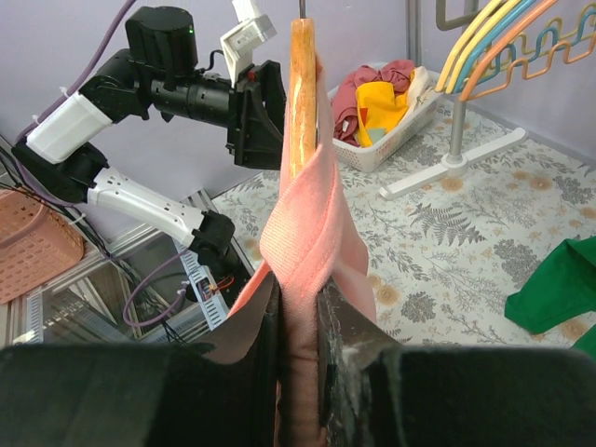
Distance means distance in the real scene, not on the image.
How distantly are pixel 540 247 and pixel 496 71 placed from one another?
0.383 m

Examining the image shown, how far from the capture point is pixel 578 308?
0.563 m

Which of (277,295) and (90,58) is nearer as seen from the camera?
(277,295)

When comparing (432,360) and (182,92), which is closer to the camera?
(432,360)

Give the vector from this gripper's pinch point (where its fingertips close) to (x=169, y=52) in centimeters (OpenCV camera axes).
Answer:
(-14.4, -21.0, 24.6)

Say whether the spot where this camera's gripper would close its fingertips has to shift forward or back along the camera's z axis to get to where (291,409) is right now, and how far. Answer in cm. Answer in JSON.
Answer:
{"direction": "back", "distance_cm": 3.5}

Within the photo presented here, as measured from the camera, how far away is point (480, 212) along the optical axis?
0.741m

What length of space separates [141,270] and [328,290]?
0.928 meters

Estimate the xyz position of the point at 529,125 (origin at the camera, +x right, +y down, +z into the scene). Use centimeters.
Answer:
(54.9, -24.7, 86.8)

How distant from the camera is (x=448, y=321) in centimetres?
61.2

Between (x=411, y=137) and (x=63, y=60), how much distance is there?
78.2 centimetres

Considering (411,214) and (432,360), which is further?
(411,214)

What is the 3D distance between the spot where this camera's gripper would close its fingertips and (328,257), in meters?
0.022

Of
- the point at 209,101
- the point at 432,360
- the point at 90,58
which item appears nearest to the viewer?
the point at 432,360

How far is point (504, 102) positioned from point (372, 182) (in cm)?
39.6

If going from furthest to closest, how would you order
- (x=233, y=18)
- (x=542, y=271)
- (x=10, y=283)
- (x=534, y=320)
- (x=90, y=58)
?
(x=10, y=283)
(x=233, y=18)
(x=90, y=58)
(x=542, y=271)
(x=534, y=320)

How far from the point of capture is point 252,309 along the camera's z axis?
0.324ft

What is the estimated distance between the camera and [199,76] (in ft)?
1.424

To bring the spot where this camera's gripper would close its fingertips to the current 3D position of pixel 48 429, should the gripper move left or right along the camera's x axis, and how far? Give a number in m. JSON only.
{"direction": "left", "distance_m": 0.020}

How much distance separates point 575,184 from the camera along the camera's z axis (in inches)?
28.78

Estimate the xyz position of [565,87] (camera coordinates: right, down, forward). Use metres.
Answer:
(0.551, -0.293, 0.750)

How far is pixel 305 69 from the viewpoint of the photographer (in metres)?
0.147

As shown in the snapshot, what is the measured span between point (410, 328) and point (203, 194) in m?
0.638

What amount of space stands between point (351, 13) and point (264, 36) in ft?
2.169

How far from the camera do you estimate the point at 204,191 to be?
99.9 cm

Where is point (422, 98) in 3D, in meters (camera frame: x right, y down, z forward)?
(0.290, -0.311, 0.870)

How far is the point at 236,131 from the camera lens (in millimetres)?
428
